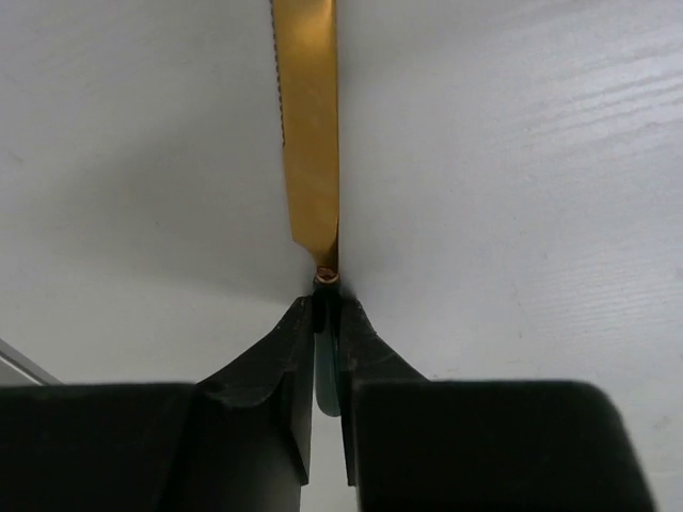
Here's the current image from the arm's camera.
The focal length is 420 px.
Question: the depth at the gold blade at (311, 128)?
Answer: 4.0 inches

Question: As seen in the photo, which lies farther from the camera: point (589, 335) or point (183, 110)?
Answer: Point (589, 335)

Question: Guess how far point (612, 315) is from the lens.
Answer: 5.3 inches

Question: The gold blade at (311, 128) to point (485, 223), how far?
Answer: 2.1 inches

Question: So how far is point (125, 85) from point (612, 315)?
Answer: 6.2 inches

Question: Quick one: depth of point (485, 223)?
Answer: 4.6 inches

